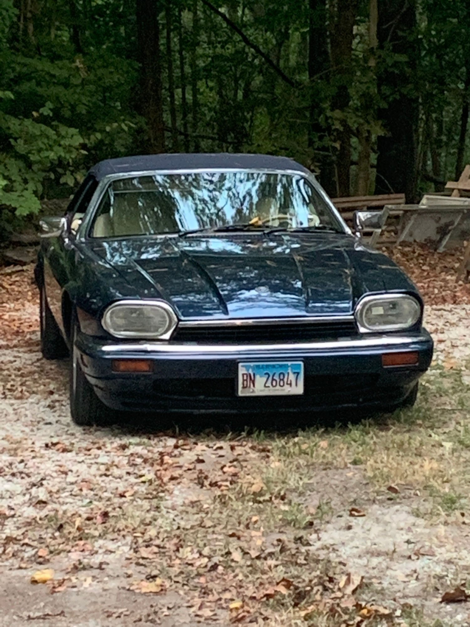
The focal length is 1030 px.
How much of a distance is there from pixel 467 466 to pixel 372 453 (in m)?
0.48

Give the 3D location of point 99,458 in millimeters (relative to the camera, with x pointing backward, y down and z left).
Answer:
(-5242, 738, 692)

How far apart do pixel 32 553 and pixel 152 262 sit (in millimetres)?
2142

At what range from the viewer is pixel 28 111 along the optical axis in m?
13.4

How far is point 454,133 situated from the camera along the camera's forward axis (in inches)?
1257

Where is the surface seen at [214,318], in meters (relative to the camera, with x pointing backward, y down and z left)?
(-5.21, 0.02, 0.11)

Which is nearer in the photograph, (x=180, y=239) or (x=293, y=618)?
(x=293, y=618)

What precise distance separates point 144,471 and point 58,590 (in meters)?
1.44

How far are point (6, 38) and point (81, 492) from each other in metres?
10.4

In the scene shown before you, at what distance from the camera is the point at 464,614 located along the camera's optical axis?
3332 mm

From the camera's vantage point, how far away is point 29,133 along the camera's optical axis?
1246cm

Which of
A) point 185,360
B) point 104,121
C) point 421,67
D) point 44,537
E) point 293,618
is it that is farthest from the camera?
point 421,67

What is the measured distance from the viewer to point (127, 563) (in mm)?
3838

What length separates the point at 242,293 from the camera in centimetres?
537

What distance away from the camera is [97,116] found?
1440 cm

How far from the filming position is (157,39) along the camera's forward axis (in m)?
17.8

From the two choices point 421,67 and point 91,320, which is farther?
point 421,67

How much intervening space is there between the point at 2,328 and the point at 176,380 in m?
4.87

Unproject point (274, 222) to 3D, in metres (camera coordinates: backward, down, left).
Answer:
(-6.50, -0.57, -0.25)

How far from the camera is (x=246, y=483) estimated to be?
471cm

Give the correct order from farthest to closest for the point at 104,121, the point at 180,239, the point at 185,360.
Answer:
the point at 104,121
the point at 180,239
the point at 185,360

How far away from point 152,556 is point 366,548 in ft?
2.68

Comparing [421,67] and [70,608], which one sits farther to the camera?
[421,67]
